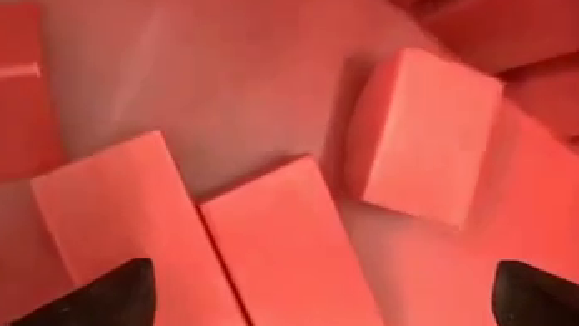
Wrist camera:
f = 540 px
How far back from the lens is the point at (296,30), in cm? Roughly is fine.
Looks like 15 cm.
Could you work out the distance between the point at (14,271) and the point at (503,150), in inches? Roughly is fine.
It comes to 6 in.
